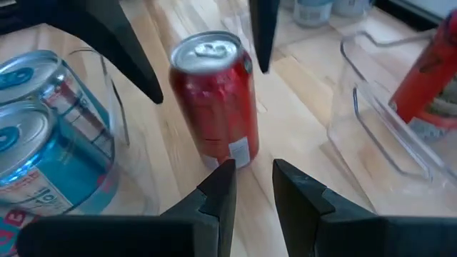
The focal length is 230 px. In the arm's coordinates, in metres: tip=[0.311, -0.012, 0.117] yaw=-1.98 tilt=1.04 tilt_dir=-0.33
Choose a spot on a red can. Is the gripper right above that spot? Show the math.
Red can: pixel (433, 70)
Spot straight below the gripper: (263, 236)
Gap right in the image ≈ 0.151 m
Gap up in the image ≈ 0.102 m
Image right, in the arm's axes = (cos(yaw), sin(yaw)) = (cos(-1.98), sin(-1.98)) = (-0.398, -0.917)
Image up, in the arm's axes = (-sin(yaw), cos(yaw)) = (0.917, -0.398)
Move = gap right · image right + gap up · image up = 0.151 · (-0.398, -0.917) + 0.102 · (0.917, -0.398) = (0.033, -0.179) m
Goal = tip + move = (0.311, -0.012) + (0.033, -0.179) = (0.344, -0.191) m
Length of the move = √(0.033² + (-0.179)²) = 0.182 m
Lined up (within 0.02 m)? 0.182 ≥ 0.02, so no
